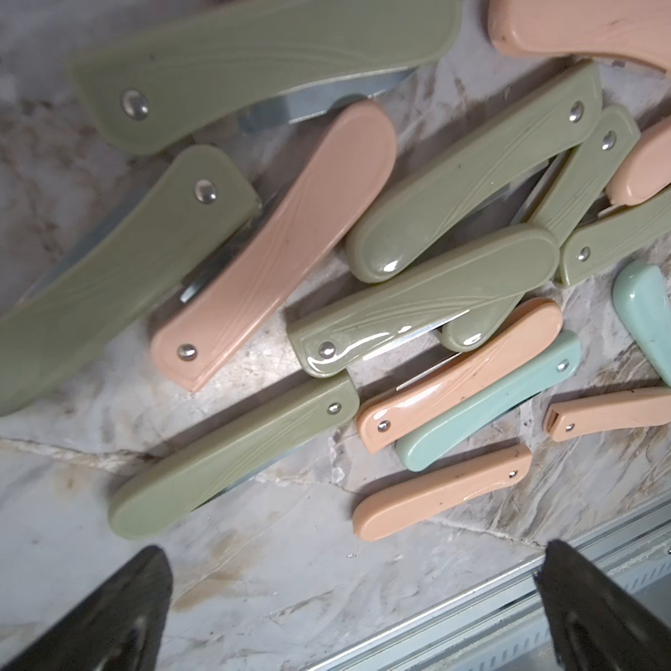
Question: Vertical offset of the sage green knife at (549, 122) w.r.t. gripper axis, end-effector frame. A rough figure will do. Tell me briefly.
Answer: Around 9 centimetres up, I think.

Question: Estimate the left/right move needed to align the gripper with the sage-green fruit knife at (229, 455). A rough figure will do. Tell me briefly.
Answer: Best guess: 4 centimetres left.

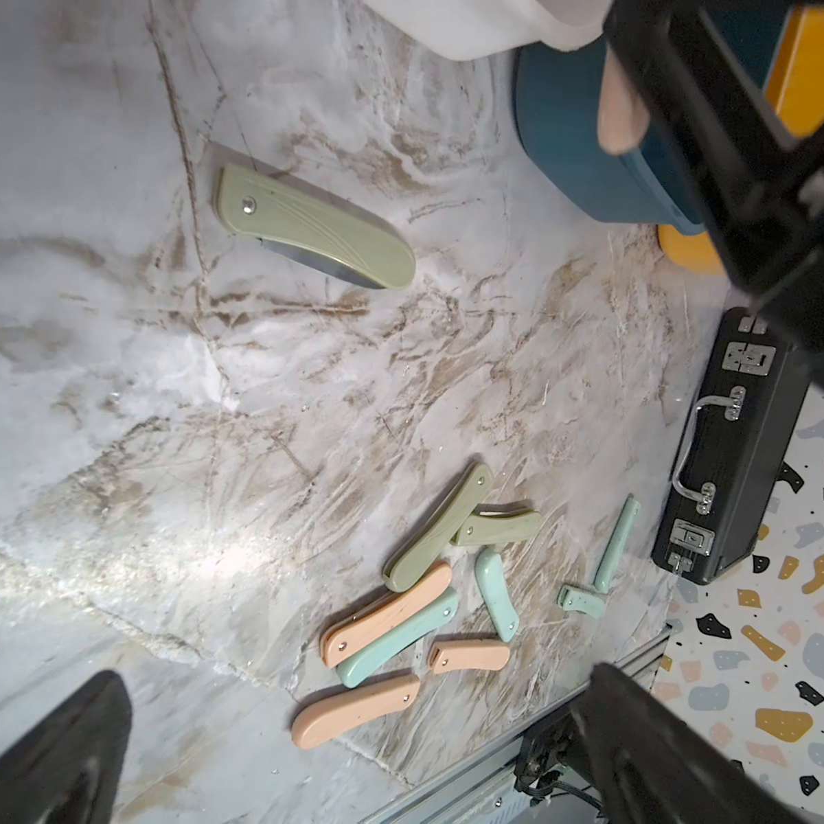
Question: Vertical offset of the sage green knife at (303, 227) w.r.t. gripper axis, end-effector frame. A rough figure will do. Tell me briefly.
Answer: Around 7 centimetres up, I think.

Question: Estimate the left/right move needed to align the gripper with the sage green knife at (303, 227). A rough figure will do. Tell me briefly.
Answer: Best guess: 2 centimetres left.

